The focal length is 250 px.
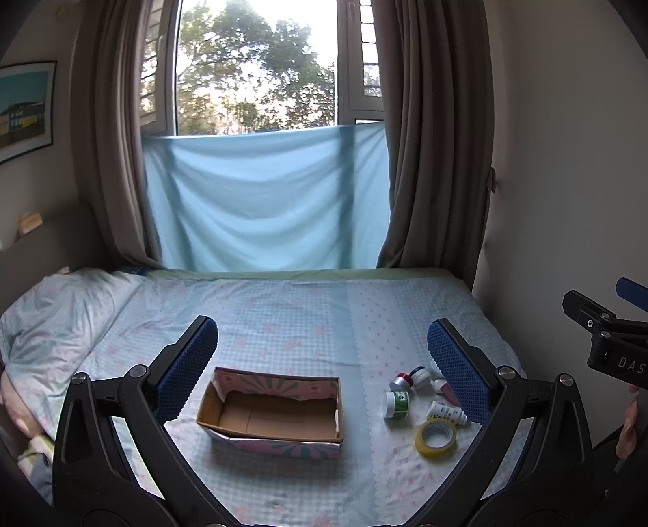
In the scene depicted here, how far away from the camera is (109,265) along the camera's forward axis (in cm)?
101.7

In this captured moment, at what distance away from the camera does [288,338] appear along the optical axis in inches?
30.55

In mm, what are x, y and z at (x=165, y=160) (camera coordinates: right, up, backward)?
(-836, 526, -1041)

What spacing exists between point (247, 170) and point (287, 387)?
0.97 meters

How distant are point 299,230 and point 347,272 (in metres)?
0.34

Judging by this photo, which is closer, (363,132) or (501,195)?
(501,195)

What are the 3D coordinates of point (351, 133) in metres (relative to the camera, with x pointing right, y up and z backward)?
(0.124, 0.590, -1.030)

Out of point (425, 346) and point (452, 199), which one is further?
point (452, 199)

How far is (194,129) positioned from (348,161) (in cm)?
80.8

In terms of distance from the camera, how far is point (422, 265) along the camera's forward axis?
1138 mm

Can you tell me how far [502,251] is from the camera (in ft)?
2.88

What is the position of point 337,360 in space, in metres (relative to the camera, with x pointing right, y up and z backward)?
(0.040, -0.287, -0.702)

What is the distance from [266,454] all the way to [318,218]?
103.3 cm

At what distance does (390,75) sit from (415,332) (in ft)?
3.17

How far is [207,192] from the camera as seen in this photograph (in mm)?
1140

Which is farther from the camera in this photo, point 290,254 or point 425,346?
point 290,254

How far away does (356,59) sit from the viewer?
856 mm

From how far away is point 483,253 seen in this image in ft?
3.36

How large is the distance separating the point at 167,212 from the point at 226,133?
1.827 feet

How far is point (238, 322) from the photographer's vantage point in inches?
32.91

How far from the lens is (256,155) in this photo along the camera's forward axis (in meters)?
1.07
